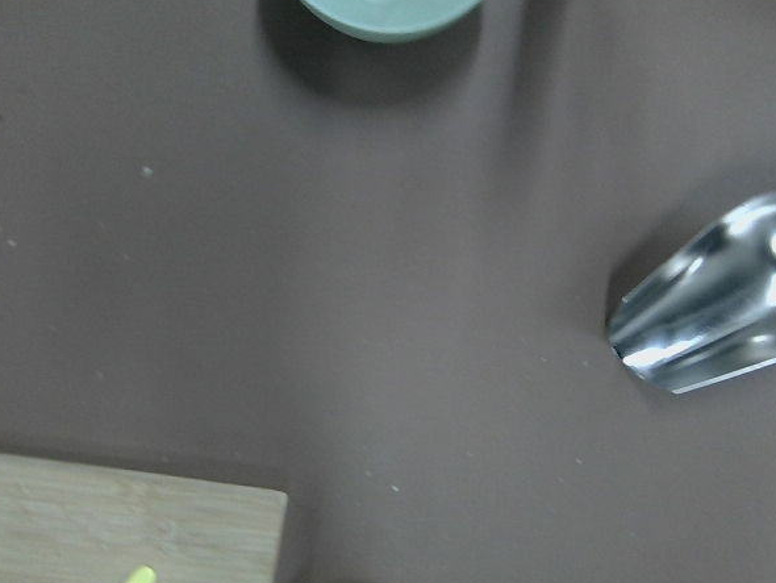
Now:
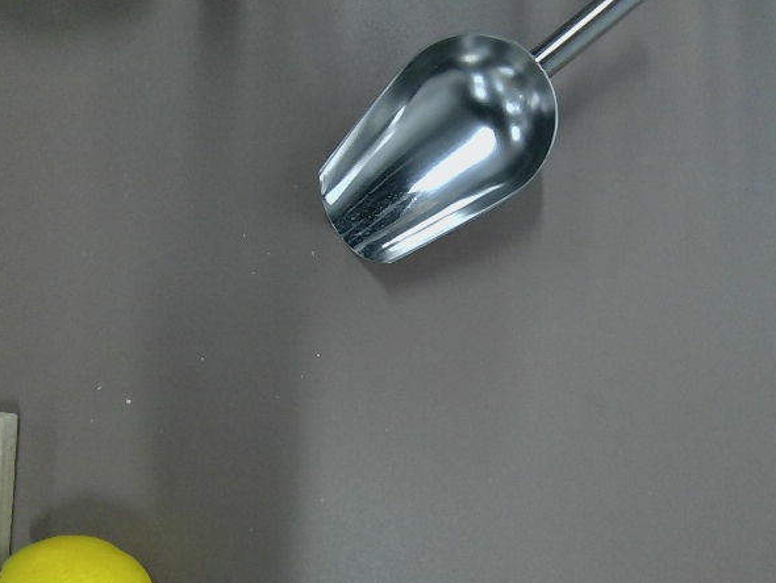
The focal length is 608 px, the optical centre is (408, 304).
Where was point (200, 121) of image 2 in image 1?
[491, 221]
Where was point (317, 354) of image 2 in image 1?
[577, 461]
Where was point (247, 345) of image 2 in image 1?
[513, 447]
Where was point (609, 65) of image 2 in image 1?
out of view
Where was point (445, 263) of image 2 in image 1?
[704, 388]
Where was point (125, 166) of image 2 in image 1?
[413, 258]
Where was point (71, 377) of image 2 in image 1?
[340, 461]
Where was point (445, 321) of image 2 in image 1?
[696, 442]
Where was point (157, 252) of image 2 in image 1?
[436, 347]
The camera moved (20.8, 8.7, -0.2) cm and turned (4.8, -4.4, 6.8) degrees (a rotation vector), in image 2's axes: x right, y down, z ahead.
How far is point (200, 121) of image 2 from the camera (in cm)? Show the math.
Same point in image 1: (491, 221)
Lens distortion: small
Without the rotation = (491, 221) rotated by (-4.8, 4.4, -6.8) degrees = (531, 260)
Disparity in x = 531 − 200 = 331 px
Pixels from centre = 531 − 408 = 123 px
Depth = (focal length × move right − pixels from centre × move ahead) / disparity = (608 × 20.8 − 123 × (-0.2)) / 331 = (12646.4 − (-24.6)) / 331 = 12671 / 331 = 38.3 cm
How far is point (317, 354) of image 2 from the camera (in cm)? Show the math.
Same point in image 1: (577, 461)
Lens distortion: small
Without the rotation = (577, 461) rotated by (-4.8, 4.4, -6.8) degrees = (655, 496)
Disparity in x = 655 − 317 = 338 px
Pixels from centre = 655 − 408 = 247 px
Depth = (focal length × move right − pixels from centre × move ahead) / disparity = (608 × 20.8 − 247 × (-0.2)) / 338 = (12646.4 − (-49.4)) / 338 = 12695.8 / 338 = 37.6 cm
